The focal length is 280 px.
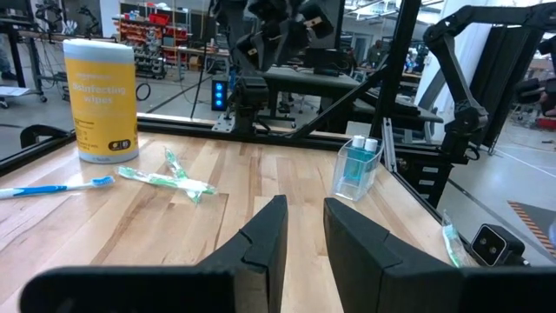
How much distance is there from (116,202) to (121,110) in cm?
16.6

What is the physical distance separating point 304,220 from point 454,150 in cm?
64.9

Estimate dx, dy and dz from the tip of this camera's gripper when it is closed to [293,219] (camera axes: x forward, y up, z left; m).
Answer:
(0.260, -0.060, -0.006)

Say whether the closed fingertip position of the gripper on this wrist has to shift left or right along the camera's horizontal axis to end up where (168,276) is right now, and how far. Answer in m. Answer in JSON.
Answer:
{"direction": "left", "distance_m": 0.024}

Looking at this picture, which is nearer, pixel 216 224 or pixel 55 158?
pixel 216 224

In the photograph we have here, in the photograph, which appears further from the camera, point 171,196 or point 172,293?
point 171,196

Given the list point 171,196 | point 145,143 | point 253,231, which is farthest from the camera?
point 145,143

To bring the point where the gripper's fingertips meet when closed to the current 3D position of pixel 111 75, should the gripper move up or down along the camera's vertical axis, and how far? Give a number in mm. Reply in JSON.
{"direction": "up", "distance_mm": 148}

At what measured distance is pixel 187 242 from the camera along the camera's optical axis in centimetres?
31.6

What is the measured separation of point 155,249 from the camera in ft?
0.998

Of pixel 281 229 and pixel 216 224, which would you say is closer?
pixel 281 229

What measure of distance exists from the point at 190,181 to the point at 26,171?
0.814 feet

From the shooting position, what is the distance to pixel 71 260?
0.930 ft

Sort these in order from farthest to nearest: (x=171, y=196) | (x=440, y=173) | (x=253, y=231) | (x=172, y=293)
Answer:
1. (x=440, y=173)
2. (x=171, y=196)
3. (x=253, y=231)
4. (x=172, y=293)

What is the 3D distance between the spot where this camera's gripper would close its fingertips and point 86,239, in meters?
0.309

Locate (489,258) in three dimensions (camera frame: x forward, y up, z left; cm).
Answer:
(34.7, -12.4, -26.0)

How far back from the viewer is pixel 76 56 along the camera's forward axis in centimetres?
40.3

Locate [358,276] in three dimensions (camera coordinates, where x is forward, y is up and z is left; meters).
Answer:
(0.071, -0.030, -0.020)

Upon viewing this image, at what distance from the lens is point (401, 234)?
39.0cm

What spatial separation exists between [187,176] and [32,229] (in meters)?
0.196

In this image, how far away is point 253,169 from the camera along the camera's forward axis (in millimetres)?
479

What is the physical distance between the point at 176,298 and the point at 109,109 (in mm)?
490

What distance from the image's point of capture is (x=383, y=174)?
58.0cm

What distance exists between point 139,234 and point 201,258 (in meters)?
0.084

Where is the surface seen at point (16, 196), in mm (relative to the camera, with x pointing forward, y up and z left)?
(367, -49, 347)

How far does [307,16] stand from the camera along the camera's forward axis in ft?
1.536

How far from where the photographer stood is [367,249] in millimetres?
66
